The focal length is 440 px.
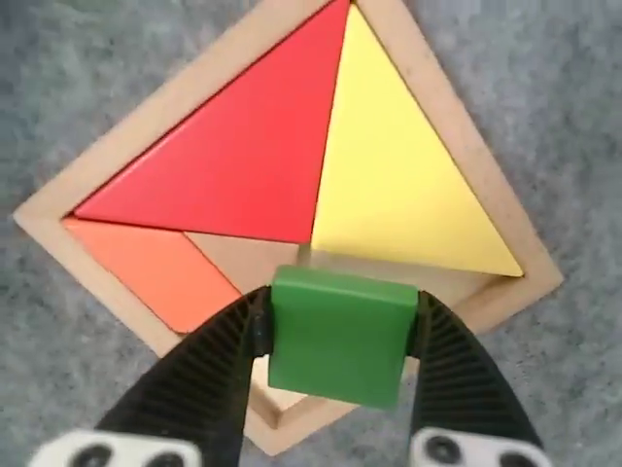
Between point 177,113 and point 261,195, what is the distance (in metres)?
0.032

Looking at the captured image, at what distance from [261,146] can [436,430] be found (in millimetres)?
85

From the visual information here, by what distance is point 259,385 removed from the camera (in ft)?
0.525

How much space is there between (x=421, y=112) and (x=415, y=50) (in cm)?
1.6

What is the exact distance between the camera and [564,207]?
0.145m

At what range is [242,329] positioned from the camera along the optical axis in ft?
0.354

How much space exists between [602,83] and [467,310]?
0.267 feet

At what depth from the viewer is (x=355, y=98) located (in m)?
0.120

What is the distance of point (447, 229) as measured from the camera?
0.135m

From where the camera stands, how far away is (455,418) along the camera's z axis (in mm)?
82

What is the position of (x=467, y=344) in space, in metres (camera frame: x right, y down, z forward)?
(0.035, 0.026, 0.103)

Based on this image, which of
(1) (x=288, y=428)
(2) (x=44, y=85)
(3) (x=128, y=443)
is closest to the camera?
(3) (x=128, y=443)

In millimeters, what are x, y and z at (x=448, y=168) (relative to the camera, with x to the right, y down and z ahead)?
(38, -19, 129)

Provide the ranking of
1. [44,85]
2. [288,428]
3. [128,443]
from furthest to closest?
[288,428] → [44,85] → [128,443]

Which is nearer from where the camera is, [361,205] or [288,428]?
[361,205]

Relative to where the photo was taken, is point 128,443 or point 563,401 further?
point 563,401

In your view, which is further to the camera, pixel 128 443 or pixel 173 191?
pixel 173 191

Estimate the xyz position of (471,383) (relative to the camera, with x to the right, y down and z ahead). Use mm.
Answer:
(31, 31, 91)

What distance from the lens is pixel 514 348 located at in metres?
0.165

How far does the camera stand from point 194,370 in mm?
93

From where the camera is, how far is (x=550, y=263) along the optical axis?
142mm

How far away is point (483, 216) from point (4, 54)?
14.4cm

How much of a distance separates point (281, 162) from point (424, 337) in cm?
6.2
